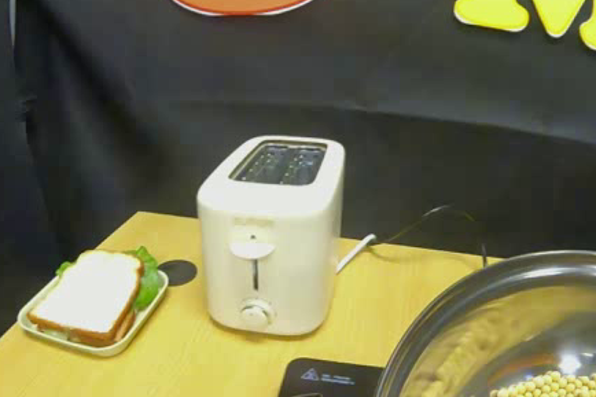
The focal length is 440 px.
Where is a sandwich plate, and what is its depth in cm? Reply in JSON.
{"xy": [43, 334], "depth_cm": 35.8}
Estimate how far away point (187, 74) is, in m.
0.56
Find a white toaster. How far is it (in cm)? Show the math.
Pixel: (269, 193)
Endpoints: (200, 231), (338, 238)
Apparent size = √((338 − 200)² + (238 − 231)²) = 138 px
True size ≈ 11.6 cm
Distance = focal length × true size ÷ apparent size = 440 × 11.6 ÷ 138 = 37.0 cm
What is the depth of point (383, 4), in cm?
52.0
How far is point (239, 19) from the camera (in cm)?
52.7
